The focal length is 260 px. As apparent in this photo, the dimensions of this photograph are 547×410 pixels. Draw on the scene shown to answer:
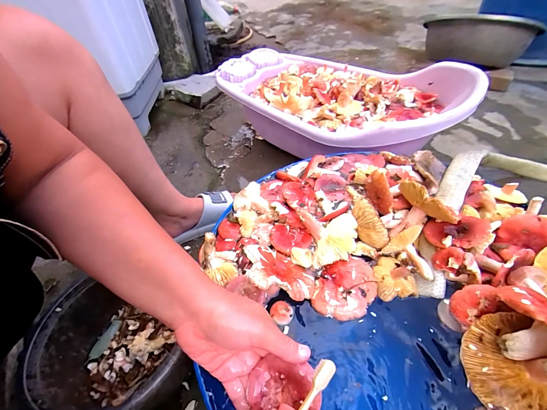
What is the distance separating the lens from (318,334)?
0.333 meters

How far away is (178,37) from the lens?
1.241 meters

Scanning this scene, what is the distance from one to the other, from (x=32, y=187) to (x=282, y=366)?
1.018 ft

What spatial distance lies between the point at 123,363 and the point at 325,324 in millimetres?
393

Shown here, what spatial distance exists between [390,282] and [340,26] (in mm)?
2130

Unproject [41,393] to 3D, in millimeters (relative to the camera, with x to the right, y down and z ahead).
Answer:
(-336, 274, 379)

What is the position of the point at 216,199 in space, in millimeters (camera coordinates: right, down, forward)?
(-152, -16, 700)

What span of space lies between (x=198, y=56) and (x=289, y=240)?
4.438ft

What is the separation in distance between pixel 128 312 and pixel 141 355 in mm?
102

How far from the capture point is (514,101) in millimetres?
1059

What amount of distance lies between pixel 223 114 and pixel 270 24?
1323 mm

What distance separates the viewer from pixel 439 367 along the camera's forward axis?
0.299 metres

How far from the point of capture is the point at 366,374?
300 mm

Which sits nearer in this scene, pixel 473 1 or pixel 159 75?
pixel 159 75

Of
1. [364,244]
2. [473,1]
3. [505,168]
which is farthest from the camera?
[473,1]

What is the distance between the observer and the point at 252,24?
2209 millimetres

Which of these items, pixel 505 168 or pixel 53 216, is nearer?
pixel 53 216

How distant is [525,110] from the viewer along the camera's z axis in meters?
0.996

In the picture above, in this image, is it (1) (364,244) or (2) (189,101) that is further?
(2) (189,101)

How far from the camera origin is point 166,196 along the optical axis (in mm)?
598

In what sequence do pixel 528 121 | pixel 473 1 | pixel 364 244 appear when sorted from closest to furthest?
pixel 364 244
pixel 528 121
pixel 473 1

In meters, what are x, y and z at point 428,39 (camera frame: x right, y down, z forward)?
(0.761, -0.815, 1.285)

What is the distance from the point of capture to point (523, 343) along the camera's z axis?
26.9 centimetres
